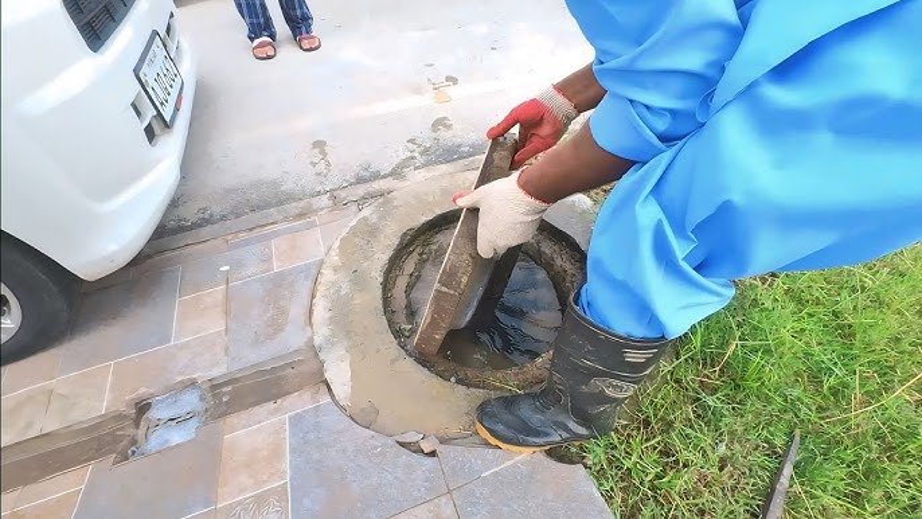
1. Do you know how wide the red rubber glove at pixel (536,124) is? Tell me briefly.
It's about 10.4 cm across.
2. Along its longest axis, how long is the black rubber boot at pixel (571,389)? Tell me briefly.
That's around 36.1 cm.
